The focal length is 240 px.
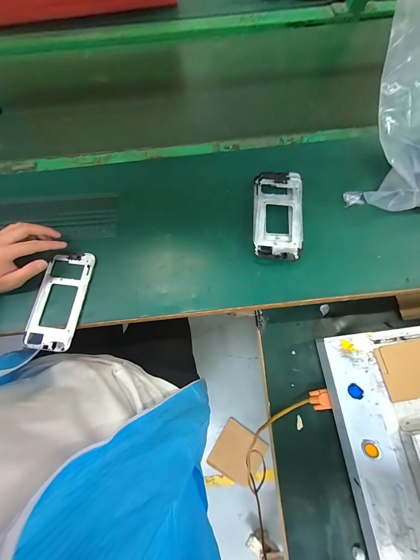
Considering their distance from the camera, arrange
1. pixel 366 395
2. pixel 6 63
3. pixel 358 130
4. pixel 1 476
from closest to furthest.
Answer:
pixel 1 476 < pixel 366 395 < pixel 358 130 < pixel 6 63

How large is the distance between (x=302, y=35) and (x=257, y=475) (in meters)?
1.443

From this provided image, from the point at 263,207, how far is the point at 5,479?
1.432 feet

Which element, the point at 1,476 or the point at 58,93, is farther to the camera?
the point at 58,93

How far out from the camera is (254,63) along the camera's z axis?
0.672m

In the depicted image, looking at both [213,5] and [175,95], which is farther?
[213,5]

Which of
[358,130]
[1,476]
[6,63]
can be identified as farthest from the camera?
[6,63]

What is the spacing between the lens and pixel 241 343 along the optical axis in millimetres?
1088

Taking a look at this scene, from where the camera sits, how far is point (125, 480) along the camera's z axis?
0.759ft

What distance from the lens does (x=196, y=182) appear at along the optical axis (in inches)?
20.93

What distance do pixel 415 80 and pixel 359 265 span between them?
0.807 feet

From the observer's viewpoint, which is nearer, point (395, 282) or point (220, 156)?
point (395, 282)

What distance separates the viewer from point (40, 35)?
0.610m

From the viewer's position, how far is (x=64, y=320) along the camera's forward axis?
377 millimetres

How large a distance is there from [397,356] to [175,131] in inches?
29.02

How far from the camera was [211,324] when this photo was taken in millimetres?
1104

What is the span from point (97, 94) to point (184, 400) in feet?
2.335

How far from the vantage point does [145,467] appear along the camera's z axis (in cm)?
25.7

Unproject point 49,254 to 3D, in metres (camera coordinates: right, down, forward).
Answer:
(-0.267, -0.043, 0.401)

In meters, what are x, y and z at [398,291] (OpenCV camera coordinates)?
(0.295, 0.017, 0.376)

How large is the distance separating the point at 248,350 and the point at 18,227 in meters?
0.938

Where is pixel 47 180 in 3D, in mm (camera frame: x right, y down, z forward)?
(-318, -193, 469)

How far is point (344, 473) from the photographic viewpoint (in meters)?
0.430
